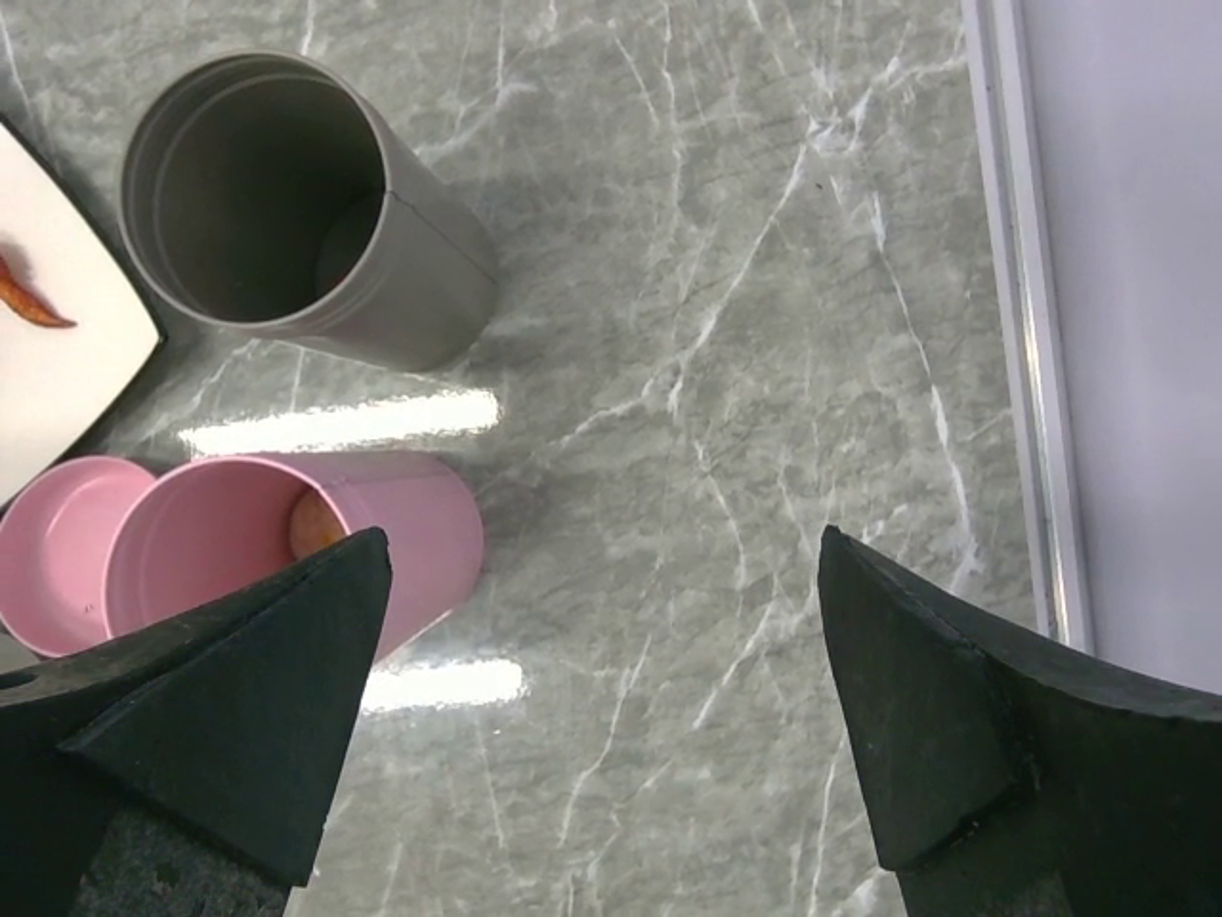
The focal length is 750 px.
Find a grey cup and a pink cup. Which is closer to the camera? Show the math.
Grey cup: at (281, 218), depth ≈ 36.9 cm
Pink cup: at (205, 533), depth ≈ 32.8 cm
Compare the depths: 32.8 < 36.9
Closer to the camera: pink cup
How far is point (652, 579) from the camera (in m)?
0.42
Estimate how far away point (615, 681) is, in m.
0.42
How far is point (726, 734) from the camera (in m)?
0.42
